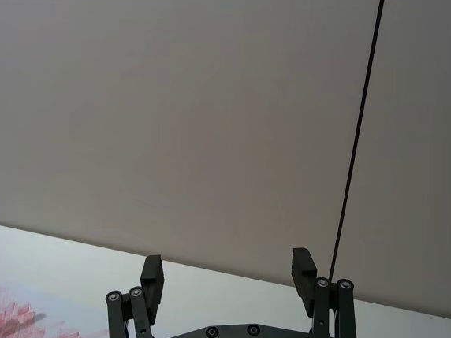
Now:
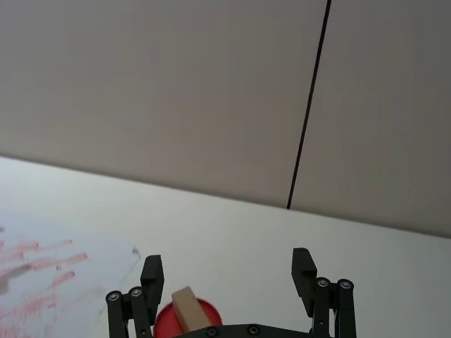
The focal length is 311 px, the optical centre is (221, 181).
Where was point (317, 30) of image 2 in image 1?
[350, 125]
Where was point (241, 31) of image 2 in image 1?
[278, 125]
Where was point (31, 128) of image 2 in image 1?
[74, 208]
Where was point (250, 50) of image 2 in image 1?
[286, 141]
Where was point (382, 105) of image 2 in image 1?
[419, 193]
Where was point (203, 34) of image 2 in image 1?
[242, 128]
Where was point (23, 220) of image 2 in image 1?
[63, 305]
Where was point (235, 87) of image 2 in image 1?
[272, 174]
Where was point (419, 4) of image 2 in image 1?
[447, 104]
